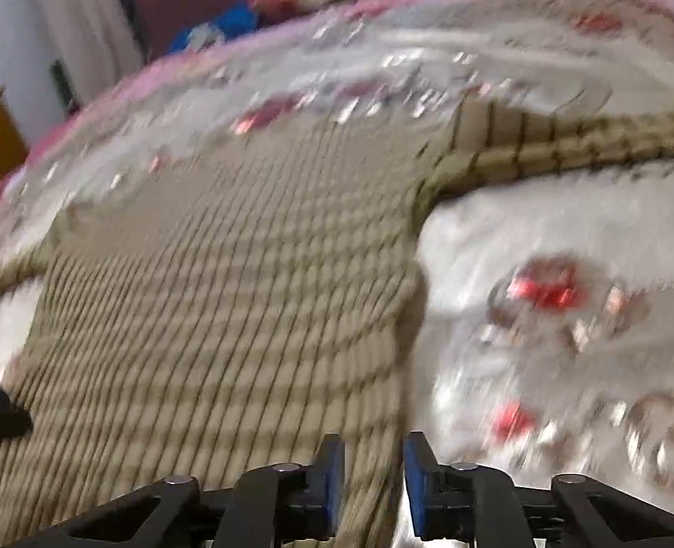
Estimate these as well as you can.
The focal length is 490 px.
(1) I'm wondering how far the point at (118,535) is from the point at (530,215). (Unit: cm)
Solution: Approximately 31.4 centimeters.
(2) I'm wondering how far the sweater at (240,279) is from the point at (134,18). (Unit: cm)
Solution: Approximately 249.7 centimeters.
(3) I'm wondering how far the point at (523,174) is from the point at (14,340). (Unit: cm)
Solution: Approximately 47.9 centimeters.
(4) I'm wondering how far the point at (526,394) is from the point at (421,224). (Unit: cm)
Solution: Approximately 15.3 centimeters.
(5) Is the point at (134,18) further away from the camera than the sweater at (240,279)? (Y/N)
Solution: Y
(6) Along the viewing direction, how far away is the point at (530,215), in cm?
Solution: About 32.0 centimeters.
